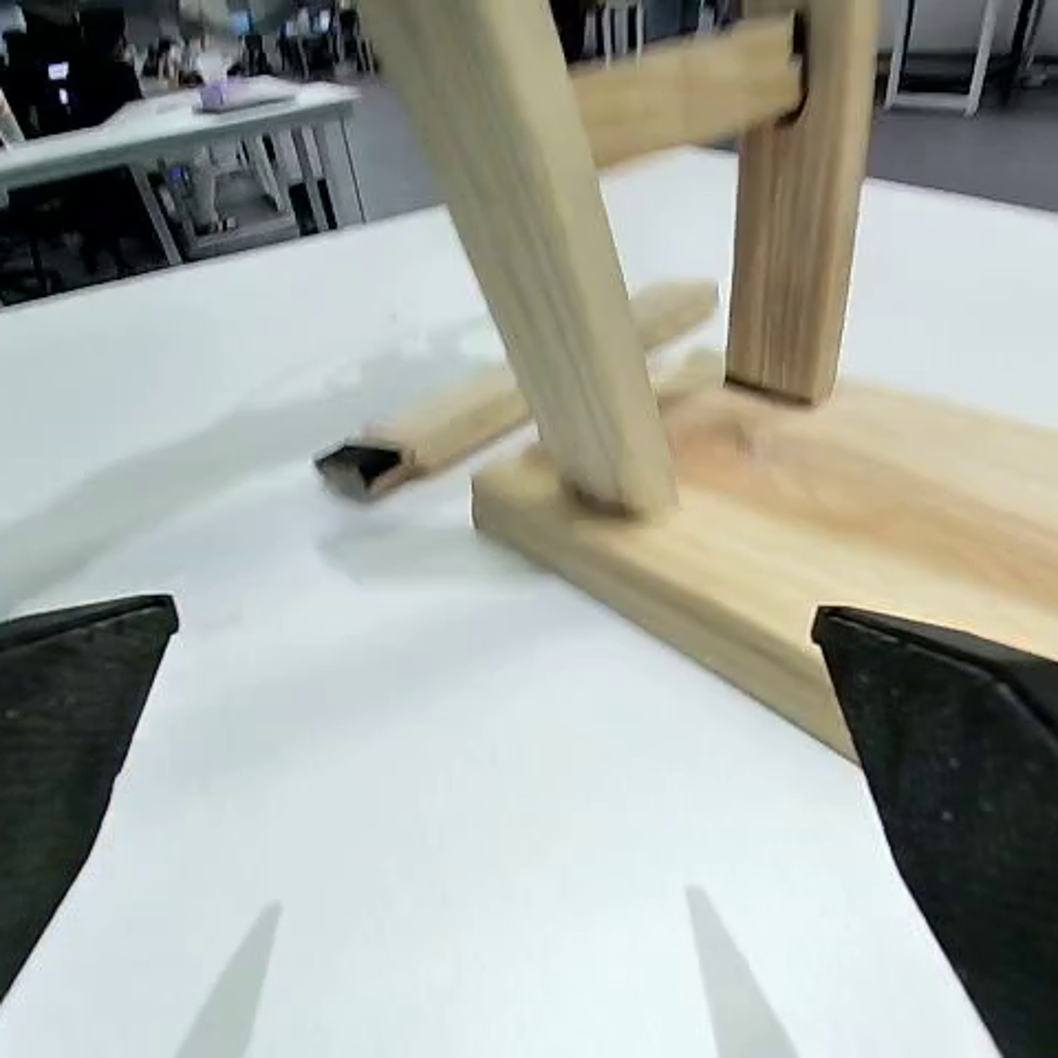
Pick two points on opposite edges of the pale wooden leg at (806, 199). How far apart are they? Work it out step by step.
Physical size ≈ 3.9 cm
Edges: (739, 197), (858, 202)
Size in the image = √((858 - 739)² + (202 - 197)²) = 119 px
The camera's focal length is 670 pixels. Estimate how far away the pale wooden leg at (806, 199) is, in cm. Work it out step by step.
Depth = focal length · physical size / size in the image = 670 · 3.9 / 119 = 22.0 cm
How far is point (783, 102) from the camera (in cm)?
20.5
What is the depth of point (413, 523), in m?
0.26
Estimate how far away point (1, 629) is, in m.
0.07
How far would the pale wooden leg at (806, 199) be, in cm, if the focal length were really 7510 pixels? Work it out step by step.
Depth = focal length · physical size / size in the image = 7510 · 3.9 / 119 = 246.1 cm
